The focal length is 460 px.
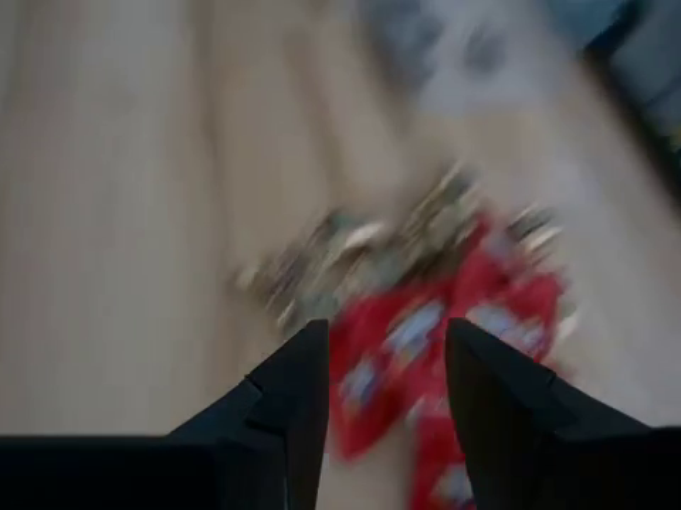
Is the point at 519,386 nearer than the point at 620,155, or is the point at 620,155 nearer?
the point at 519,386

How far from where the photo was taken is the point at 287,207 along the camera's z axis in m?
0.30

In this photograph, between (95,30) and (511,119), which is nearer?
(95,30)

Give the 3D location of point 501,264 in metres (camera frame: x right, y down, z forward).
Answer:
(0.090, 0.005, 0.259)

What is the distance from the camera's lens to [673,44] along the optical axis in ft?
1.70

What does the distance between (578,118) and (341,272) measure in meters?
0.30

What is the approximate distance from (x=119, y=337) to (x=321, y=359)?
0.19 metres

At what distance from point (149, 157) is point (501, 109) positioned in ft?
0.98

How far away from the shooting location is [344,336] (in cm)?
24.5

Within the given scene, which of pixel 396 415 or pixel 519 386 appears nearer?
pixel 519 386

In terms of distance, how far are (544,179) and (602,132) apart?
108mm

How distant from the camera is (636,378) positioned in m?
0.30

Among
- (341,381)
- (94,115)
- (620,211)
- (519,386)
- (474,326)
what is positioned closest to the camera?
(519,386)

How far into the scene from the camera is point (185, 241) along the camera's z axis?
10.81 inches

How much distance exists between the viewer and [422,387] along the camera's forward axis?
0.716ft

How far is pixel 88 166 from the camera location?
285 millimetres

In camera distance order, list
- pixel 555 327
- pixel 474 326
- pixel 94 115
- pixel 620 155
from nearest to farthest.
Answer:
pixel 474 326
pixel 555 327
pixel 94 115
pixel 620 155

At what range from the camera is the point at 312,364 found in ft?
0.26

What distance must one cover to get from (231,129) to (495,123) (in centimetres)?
22.5

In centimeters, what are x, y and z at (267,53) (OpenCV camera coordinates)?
(-6.0, -16.6, 37.7)

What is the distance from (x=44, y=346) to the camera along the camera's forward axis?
0.23 m

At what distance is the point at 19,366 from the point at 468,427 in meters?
0.23

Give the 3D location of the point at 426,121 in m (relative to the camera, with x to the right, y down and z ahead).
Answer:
(0.070, -0.110, 0.381)
